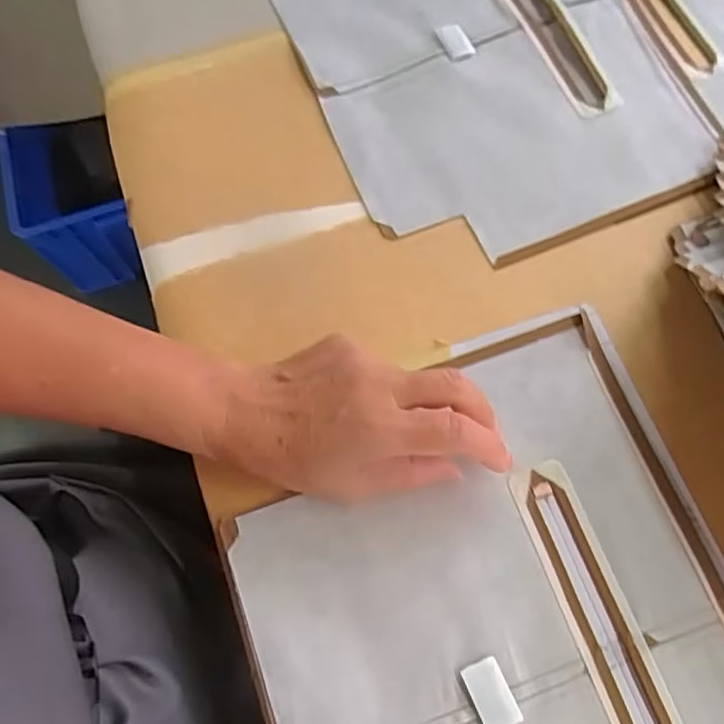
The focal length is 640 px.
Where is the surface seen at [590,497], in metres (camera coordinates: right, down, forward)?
(0.126, 0.076, 0.330)

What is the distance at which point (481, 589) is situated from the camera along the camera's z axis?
31.4 centimetres

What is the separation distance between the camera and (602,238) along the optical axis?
1.322ft

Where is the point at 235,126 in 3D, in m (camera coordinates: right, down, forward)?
(-0.082, -0.154, 0.465)

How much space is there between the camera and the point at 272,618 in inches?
12.53

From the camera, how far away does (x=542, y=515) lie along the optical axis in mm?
331

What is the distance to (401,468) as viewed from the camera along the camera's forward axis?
1.079ft

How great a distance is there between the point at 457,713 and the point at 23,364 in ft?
0.887

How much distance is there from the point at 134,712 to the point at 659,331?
0.350 meters

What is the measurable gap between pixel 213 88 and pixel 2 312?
0.780 ft

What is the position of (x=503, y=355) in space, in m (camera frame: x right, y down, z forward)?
(0.086, -0.001, 0.371)

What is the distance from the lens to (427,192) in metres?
0.423

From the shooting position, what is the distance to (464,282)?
1.299 feet

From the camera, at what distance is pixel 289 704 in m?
0.295

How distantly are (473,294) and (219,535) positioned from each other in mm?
205

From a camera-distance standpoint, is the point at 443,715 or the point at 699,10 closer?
the point at 443,715

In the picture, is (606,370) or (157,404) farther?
(606,370)

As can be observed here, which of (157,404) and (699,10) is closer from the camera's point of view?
(157,404)

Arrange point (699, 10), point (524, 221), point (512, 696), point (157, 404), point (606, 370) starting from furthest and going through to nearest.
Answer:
point (699, 10) → point (524, 221) → point (606, 370) → point (157, 404) → point (512, 696)

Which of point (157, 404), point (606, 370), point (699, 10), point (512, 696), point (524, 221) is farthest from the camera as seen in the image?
point (699, 10)

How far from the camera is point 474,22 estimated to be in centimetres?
47.6

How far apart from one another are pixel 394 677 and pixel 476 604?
5.5 centimetres

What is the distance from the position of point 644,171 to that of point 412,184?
15.0 cm
